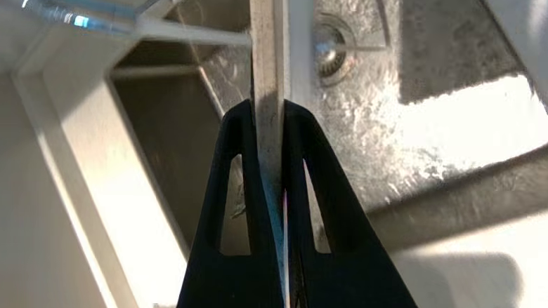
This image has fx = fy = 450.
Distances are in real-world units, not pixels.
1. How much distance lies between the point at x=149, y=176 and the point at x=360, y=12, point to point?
Looks like 0.442 m.
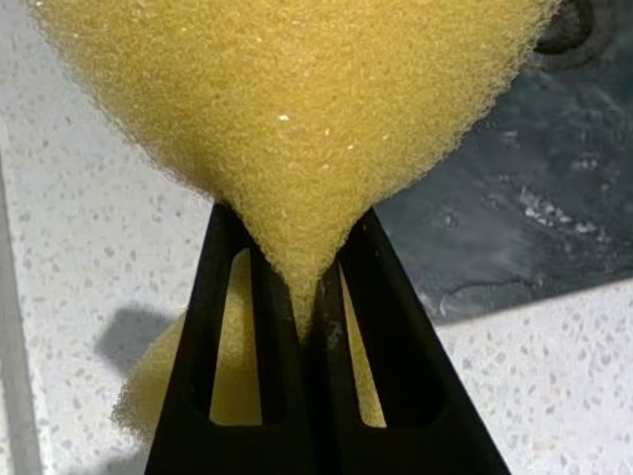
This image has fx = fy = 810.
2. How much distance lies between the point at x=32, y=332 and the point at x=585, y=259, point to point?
Looks like 0.430 m.
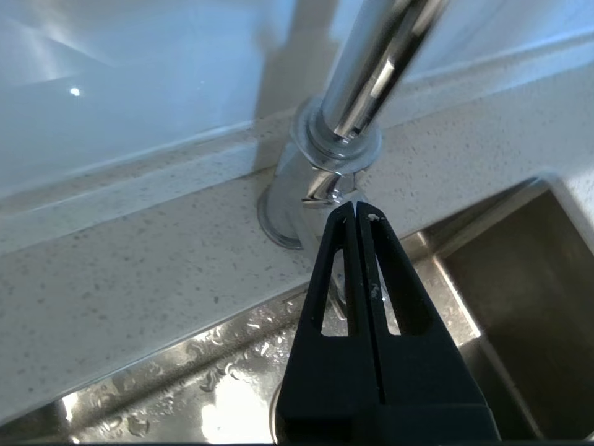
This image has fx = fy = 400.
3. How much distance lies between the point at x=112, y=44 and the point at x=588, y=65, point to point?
Looks like 0.493 m.
